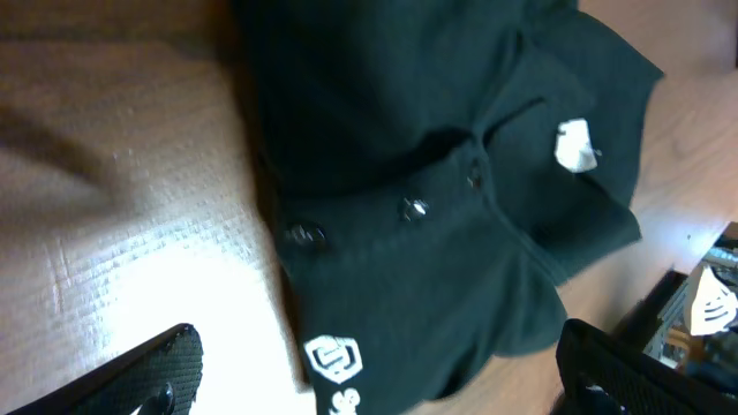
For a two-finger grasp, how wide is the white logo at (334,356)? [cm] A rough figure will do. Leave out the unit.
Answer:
2
